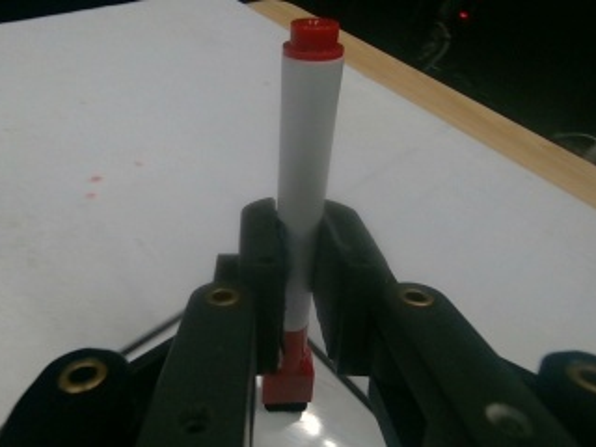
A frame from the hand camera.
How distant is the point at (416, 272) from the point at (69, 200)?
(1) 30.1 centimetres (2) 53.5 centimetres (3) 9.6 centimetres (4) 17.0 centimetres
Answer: 4
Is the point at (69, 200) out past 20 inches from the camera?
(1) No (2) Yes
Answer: 1
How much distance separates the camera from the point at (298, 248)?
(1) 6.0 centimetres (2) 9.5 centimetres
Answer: 2
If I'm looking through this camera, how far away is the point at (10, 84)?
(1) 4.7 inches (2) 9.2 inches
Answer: 2
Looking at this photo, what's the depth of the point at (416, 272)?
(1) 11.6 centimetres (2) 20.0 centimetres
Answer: 2
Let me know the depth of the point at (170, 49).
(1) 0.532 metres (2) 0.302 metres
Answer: 2
